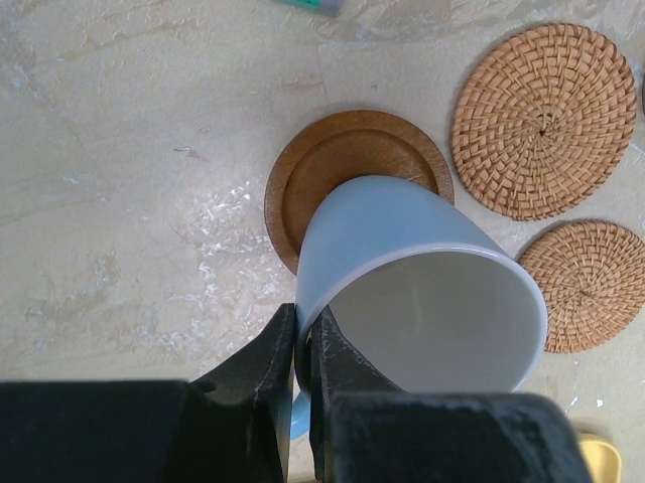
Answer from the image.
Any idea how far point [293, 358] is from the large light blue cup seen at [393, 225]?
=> 5.1cm.
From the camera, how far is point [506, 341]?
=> 14.0cm.
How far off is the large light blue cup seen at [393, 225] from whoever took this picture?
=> 12.3cm.
